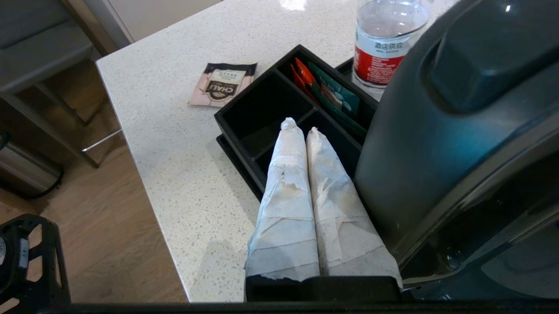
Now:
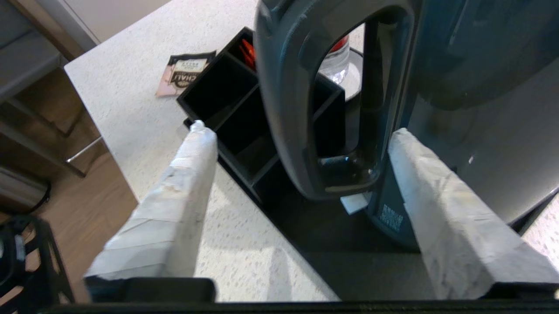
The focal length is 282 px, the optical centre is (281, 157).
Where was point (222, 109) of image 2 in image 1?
[260, 129]
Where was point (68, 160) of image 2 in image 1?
[84, 150]
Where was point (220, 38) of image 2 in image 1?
[261, 50]
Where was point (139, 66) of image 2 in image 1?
[174, 70]
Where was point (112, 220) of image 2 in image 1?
[118, 216]
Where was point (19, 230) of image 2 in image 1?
[26, 231]
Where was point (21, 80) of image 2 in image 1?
[51, 67]
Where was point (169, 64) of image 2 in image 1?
[205, 72]
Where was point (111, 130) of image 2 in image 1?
[136, 135]
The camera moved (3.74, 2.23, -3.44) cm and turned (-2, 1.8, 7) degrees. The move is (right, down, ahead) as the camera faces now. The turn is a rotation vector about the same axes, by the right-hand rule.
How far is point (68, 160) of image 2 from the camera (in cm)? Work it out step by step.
Match in image 1: (84, 150)
Lens distortion: small
Corrected for the turn = (84, 150) rotated by (2, -1.8, -7) degrees = (71, 165)
Disparity in y = 165 - 160 = 5 px, too small to triangulate
Depth by eye ~ 137.3 cm
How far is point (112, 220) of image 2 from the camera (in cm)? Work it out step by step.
Match in image 1: (118, 216)
Lens distortion: small
Corrected for the turn = (118, 216) rotated by (2, -1.8, -7) degrees = (115, 227)
Disparity in y = 227 - 220 = 7 px, too small to triangulate
Depth by eye ~ 126.2 cm
